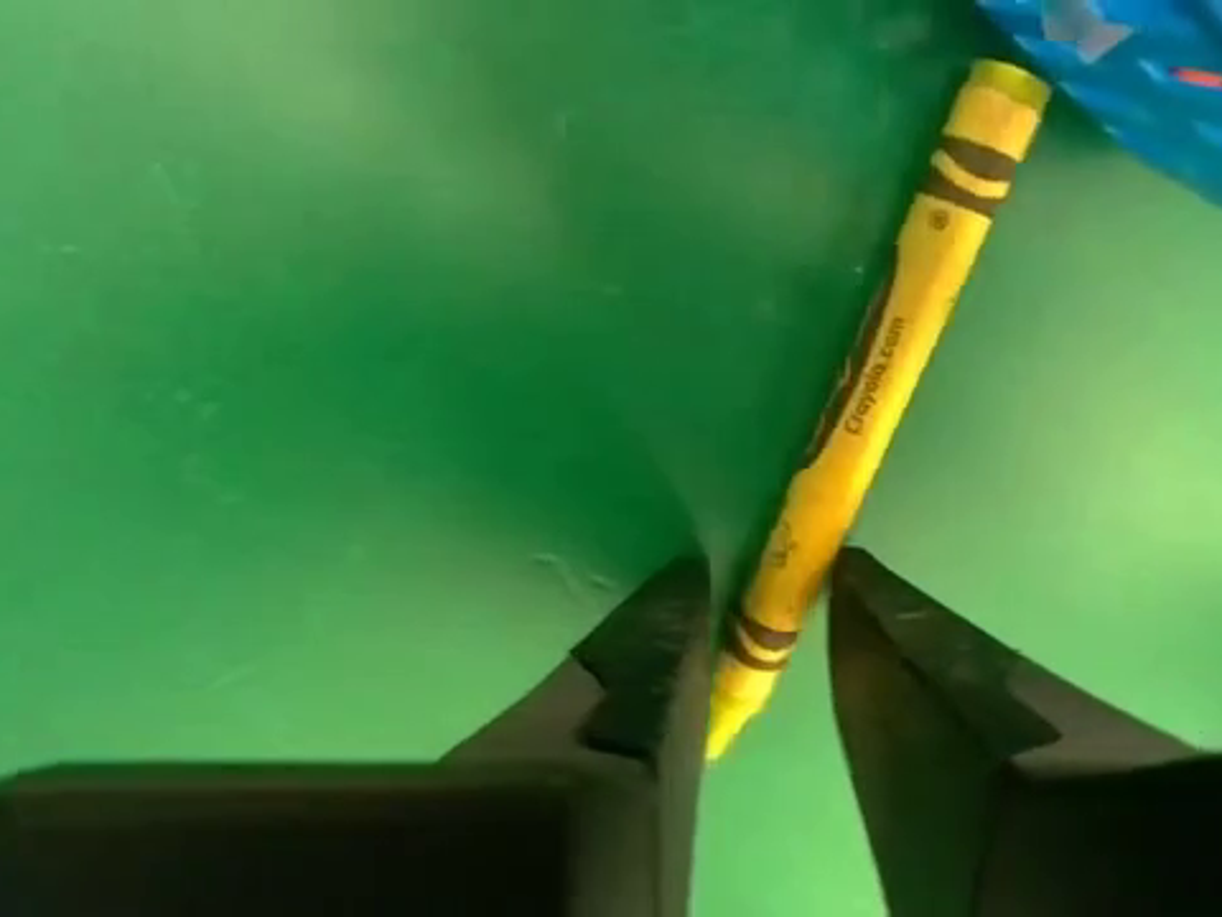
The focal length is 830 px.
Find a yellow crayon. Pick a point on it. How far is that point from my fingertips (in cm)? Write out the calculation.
Where the fingertips would meet: at (784, 593), depth ≈ 10.9 cm
Yellow crayon: at (996, 113), depth ≈ 8.6 cm
Ahead = object depth − fingertip depth = 8.6 − 10.9 = -2.3 cm
Right of the fingertips ≈ 2.0 cm
Down from the fingertips ≈ -5.4 cm
Distance = √(ahead² + right² + down²) = √((-2.3)² + 2.0² + (-5.4)²) = 6.2 cm
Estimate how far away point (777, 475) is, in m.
0.10
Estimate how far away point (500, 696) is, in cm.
11.2
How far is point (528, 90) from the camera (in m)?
0.09
